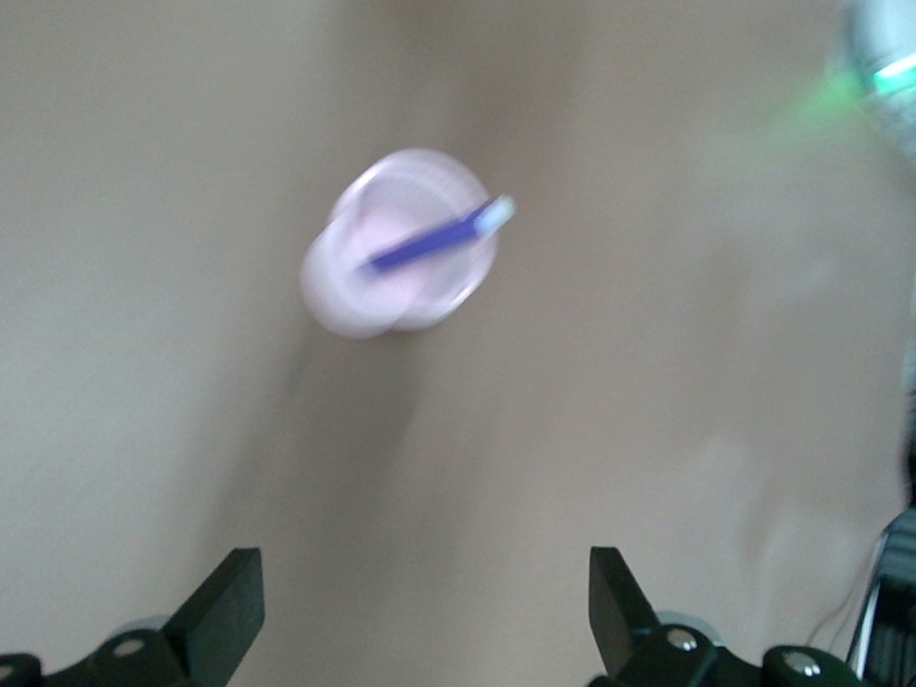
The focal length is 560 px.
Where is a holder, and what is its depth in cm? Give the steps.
Pixel: (344, 279)
Edge pixels: (342, 194), (455, 307)
Size in the image = sqrt((455 - 342)**2 + (307 - 194)**2) = 160 px
Actual size ~ 10.3 cm
Distance = focal length * actual size / size in the image = 560 * 10.3 / 160 = 36.0 cm
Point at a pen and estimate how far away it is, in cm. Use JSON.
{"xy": [430, 241], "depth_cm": 33.8}
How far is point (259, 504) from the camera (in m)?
0.360
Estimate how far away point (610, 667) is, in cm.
12.0
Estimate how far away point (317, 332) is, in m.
0.382
